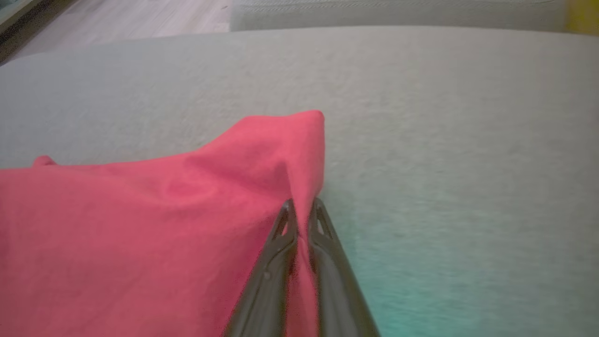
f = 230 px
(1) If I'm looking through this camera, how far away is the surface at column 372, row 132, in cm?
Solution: about 16 cm
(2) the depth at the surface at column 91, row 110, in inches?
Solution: about 9 in
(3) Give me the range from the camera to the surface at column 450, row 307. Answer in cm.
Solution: about 11 cm
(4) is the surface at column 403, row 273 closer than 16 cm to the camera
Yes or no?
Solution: yes
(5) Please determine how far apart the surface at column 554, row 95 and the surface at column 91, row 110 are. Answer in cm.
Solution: about 40 cm
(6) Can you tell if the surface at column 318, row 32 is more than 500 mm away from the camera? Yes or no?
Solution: no
